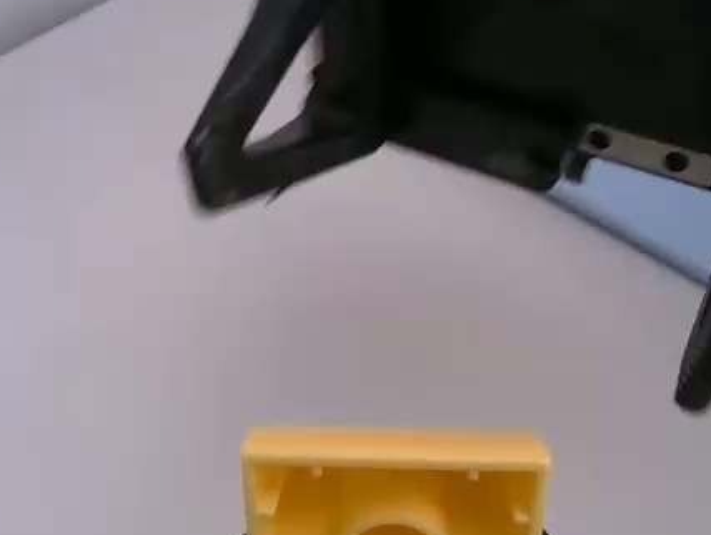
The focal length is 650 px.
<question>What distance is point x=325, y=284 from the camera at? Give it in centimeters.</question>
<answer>40</answer>
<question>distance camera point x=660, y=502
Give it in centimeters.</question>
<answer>35</answer>
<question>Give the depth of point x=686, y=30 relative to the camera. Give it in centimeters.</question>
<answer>14</answer>
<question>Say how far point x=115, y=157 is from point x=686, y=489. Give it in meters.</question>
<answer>0.40</answer>
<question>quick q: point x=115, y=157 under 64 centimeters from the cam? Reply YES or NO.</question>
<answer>YES.</answer>
